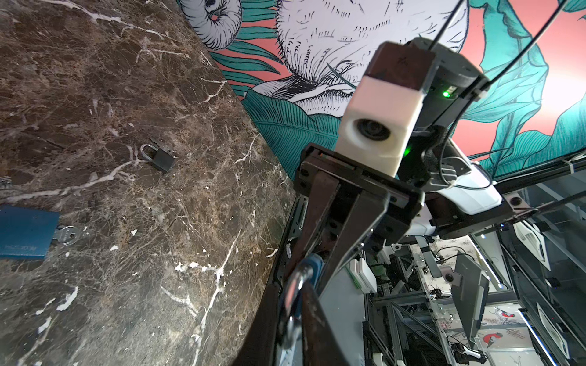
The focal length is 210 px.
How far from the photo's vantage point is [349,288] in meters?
0.797

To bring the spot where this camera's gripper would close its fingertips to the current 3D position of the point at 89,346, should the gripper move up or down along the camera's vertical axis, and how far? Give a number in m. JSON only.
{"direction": "down", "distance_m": 0.114}

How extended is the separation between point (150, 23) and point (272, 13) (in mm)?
315

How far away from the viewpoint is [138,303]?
0.843 ft

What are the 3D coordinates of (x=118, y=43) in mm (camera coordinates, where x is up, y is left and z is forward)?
(223, 302, 370)

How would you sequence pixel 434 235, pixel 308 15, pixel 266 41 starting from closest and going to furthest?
pixel 434 235, pixel 308 15, pixel 266 41

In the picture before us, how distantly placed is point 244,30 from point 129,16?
12.05 inches

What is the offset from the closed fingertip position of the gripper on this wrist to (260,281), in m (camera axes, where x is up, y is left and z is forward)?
(-0.159, 0.055, 0.344)

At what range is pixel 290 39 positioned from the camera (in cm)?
60.6

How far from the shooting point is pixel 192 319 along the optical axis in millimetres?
301

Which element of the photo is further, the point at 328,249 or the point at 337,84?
the point at 337,84

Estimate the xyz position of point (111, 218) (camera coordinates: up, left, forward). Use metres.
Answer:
(-0.051, 0.227, 0.267)

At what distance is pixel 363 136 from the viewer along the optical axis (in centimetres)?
11.4

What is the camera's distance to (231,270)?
387 millimetres

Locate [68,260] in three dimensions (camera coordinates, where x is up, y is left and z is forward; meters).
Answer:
(-0.086, 0.236, 0.222)

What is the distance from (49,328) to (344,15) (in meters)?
0.748

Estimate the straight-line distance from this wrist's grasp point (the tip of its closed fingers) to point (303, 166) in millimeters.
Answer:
99

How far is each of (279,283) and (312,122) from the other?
0.473 metres

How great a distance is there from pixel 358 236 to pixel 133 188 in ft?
1.041

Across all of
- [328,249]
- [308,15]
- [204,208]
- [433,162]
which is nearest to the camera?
[328,249]

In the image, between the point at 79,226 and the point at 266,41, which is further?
the point at 266,41

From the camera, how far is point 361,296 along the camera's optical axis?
868mm

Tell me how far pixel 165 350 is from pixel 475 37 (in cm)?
84.4

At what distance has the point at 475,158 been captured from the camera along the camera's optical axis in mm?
636

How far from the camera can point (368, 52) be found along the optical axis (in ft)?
1.874

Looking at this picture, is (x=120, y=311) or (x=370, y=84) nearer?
(x=370, y=84)

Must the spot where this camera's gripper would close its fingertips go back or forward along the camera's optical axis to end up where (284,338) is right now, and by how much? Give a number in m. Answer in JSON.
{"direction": "back", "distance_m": 0.020}
